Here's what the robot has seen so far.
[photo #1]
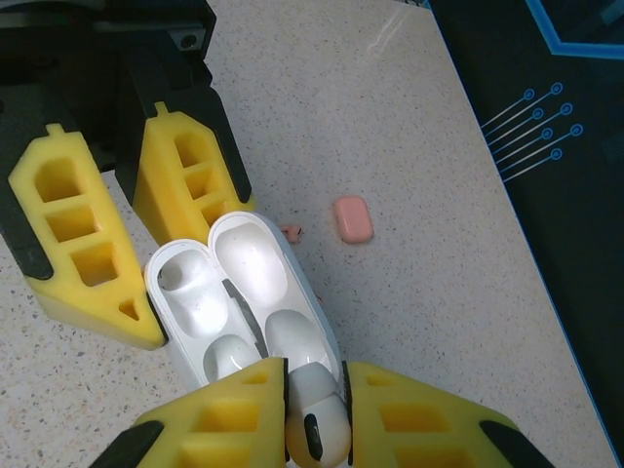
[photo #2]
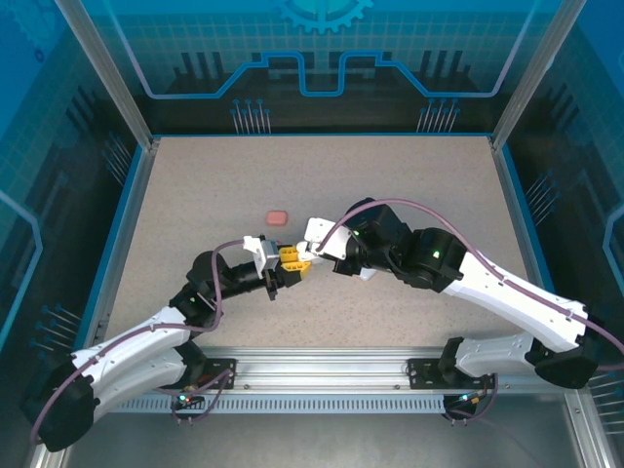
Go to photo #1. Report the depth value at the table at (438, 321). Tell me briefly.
It's about 49.3 centimeters away.

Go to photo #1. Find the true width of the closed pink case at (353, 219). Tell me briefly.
roughly 4.4 centimeters

